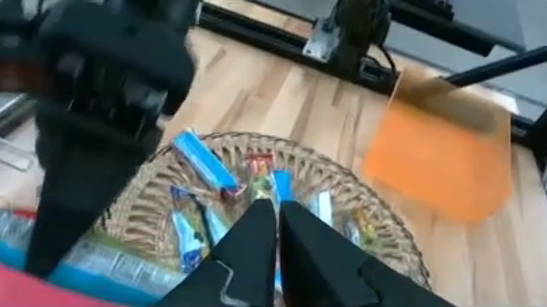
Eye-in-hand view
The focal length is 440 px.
shallower of the spot at (179, 181) and the spot at (295, 264) = spot at (295, 264)
distance from the spot at (68, 210) to the spot at (326, 60) (centimeters) = 58
distance camera to the spot at (531, 275) (centimeters) = 51
the spot at (270, 12)–the spot at (179, 181) distance (centimeters) = 42
the spot at (25, 190) distance from viewpoint (centimeters) = 42
distance from camera to the spot at (270, 12) (centimeters) = 77
the spot at (68, 210) depth estimate (centimeters) = 18
camera-to-spot at (326, 60) distance (centimeters) = 70
